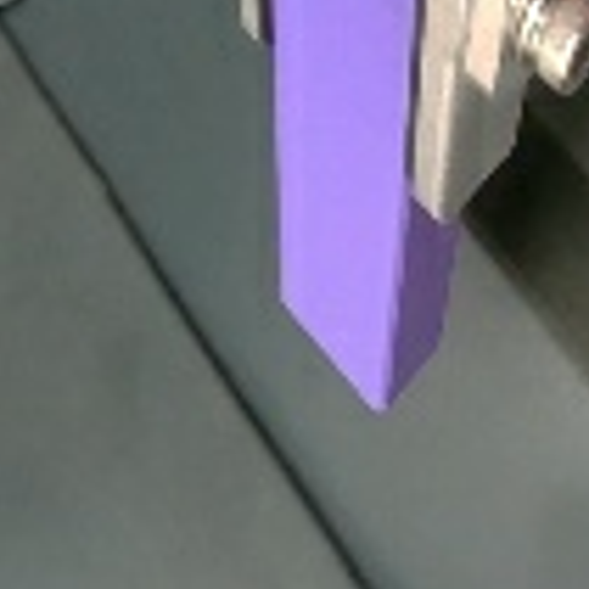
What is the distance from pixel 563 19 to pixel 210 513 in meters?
0.28

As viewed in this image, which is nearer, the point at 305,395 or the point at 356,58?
the point at 356,58

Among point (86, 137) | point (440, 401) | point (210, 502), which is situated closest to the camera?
point (440, 401)

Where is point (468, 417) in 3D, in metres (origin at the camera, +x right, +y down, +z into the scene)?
(0.065, 0.034, 0.324)

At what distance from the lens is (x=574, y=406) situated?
0.30m

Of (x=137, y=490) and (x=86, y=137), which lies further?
(x=86, y=137)

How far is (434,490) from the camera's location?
33.4 centimetres

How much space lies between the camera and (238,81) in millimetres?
367

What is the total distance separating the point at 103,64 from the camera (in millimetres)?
409

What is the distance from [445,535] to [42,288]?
0.626 ft

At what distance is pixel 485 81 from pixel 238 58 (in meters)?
0.27

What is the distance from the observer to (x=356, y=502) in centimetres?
35.4

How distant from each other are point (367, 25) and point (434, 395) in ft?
0.71

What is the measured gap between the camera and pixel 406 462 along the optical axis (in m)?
0.34

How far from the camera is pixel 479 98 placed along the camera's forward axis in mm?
123

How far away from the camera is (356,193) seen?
15.2cm

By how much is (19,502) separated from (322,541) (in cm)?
12.2

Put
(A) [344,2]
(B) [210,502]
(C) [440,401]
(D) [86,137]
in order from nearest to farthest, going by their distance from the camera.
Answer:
(A) [344,2]
(C) [440,401]
(B) [210,502]
(D) [86,137]

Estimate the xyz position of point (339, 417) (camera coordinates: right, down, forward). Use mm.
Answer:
(18, 37, 355)

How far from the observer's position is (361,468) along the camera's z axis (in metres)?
0.35

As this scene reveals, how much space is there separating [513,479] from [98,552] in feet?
0.53

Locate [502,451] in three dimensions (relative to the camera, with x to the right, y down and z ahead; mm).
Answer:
(76, 43, 318)

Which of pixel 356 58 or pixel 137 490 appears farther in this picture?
pixel 137 490
